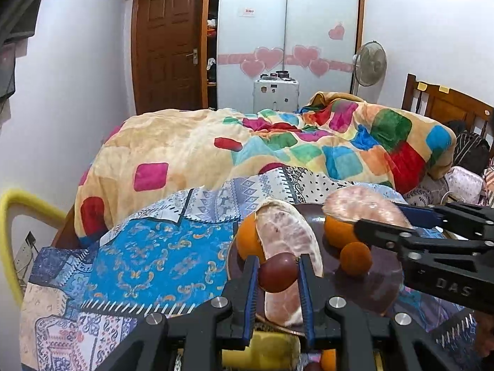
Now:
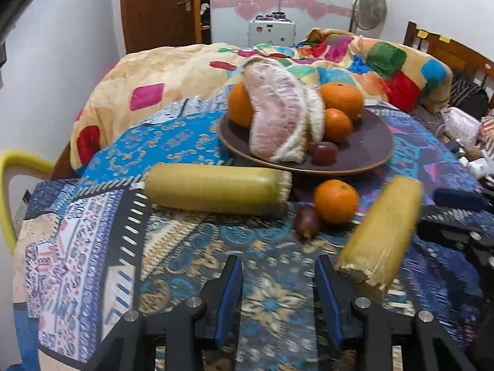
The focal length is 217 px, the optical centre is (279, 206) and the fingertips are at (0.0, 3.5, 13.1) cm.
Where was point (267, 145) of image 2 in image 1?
[282, 311]
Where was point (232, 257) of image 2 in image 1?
out of view
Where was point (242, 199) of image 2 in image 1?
[260, 366]
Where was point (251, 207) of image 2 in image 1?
[267, 369]
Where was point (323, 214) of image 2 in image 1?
[327, 370]
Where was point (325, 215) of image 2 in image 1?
out of view
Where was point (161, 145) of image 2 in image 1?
[169, 270]
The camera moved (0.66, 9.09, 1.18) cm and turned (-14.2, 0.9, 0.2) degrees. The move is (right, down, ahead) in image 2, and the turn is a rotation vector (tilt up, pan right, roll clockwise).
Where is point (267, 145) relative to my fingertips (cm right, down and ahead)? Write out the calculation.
Match in image 1: (282, 311)
Lens distortion: too large to triangulate
Depth ≈ 17.2 cm
Right of the camera ≈ -0.9 cm
Down from the camera ≈ -5.0 cm
Offset = (right, down, depth) - fingertips = (-0.9, -5.0, 17.2) - (0.0, 3.5, 13.1) = (-0.9, -8.5, 4.1) cm
If I closed now, would that point be between the fingertips? no
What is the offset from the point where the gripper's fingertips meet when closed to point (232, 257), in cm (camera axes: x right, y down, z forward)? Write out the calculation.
Match in image 1: out of view, so can't triangulate
Depth ≈ 11.9 cm
Right of the camera ≈ -2.7 cm
Down from the camera ≈ 2.9 cm
Offset = (right, down, depth) - fingertips = (-2.7, 2.9, 11.9) - (0.0, 3.5, 13.1) = (-2.7, -0.6, -1.2) cm
If I closed now, would that point be between the fingertips? maybe
